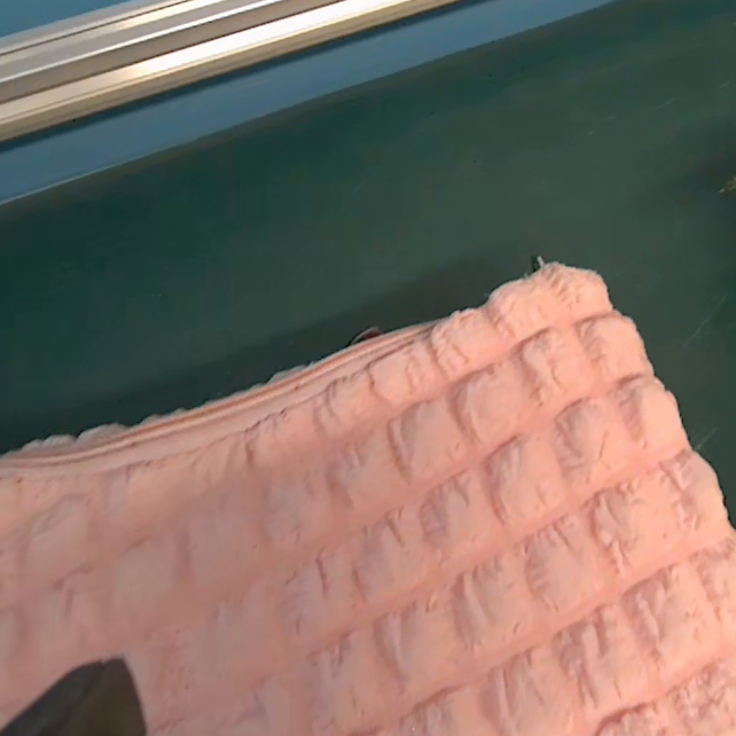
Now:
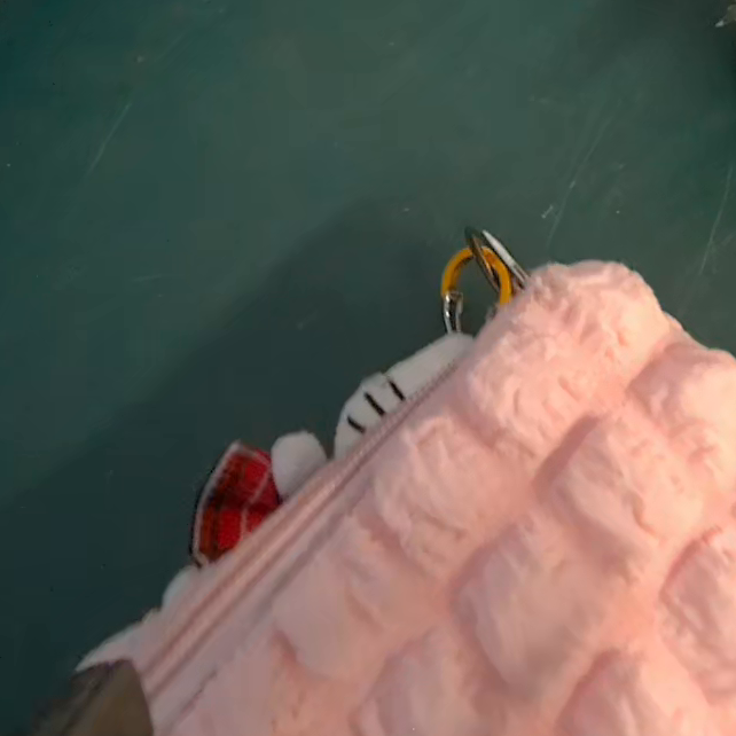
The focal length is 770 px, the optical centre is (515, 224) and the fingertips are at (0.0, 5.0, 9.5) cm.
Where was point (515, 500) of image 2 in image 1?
[498, 354]
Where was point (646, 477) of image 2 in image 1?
[563, 356]
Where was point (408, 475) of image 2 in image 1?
[450, 327]
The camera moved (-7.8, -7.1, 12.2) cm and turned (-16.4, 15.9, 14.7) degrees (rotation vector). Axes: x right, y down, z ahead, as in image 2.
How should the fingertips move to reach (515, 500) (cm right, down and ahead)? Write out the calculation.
In image 1: (498, 354)
Lens distortion: small
With the camera's turn undone = (498, 354) rotated by (16.4, -15.9, -14.7) degrees = (286, 162)
Shift in y = 162 - 500 = -338 px
Pixels from centre = 162 - 224 = -62 px
Depth = (focal length × move down - pixels from centre × move ahead) / shift = (770 × (-7.1) - (-62) × 12.2) / (-338) = (-5467 - (-756.4)) / (-338) = -4710.6 / (-338) = 13.9 cm
Right of the camera ≈ 0.0 cm
Down from the camera ≈ 4.6 cm
Offset = (right, down, depth) - fingertips = (0.0, 4.6, 13.9) - (0.0, 5.0, 9.5) = (0.0, -0.4, 4.4) cm
Between the fingers? no
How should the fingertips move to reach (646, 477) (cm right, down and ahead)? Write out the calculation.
In image 1: (563, 356)
Lens distortion: small
With the camera's turn undone = (563, 356) rotated by (16.4, -15.9, -14.7) degrees = (352, 147)
Shift in y = 147 - 477 = -330 px
Pixels from centre = 147 - 224 = -77 px
Depth = (focal length × move down - pixels from centre × move ahead) / shift = (770 × (-7.1) - (-77) × 12.2) / (-330) = (-5467 - (-939.4)) / (-330) = -4527.6 / (-330) = 13.7 cm
Right of the camera ≈ 2.3 cm
Down from the camera ≈ 4.2 cm
Offset = (right, down, depth) - fingertips = (2.3, 4.2, 13.7) - (0.0, 5.0, 9.5) = (2.3, -0.8, 4.2) cm
Between the fingers? no
